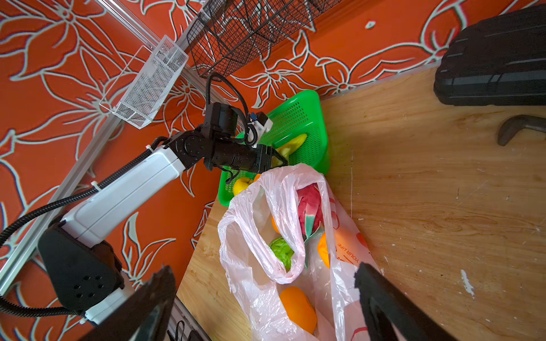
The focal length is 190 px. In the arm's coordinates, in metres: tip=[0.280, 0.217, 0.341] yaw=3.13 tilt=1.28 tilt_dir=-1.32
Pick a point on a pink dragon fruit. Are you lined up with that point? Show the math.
Pink dragon fruit: pixel (308, 203)
Going straight down, the gripper lands at: (411, 316)
Error right in the image ≈ -0.092 m
Error up in the image ≈ 0.178 m
Image right, in the arm's axes = (cos(yaw), sin(yaw)) = (cos(3.13), sin(3.13)) = (-1.000, 0.012)
Image up, in the arm's axes = (-sin(yaw), cos(yaw)) = (-0.012, -1.000)
Move = error right × image right + error up × image up = -0.092 × (-1.000, 0.012) + 0.178 × (-0.012, -1.000) = (0.090, -0.179) m
Target = tip + move = (0.280, 0.217) + (0.090, -0.179) = (0.370, 0.038) m
Length of the move = √(0.090² + (-0.179)²) = 0.200 m
Lined up (within 0.02 m)? 0.200 ≥ 0.02, so no
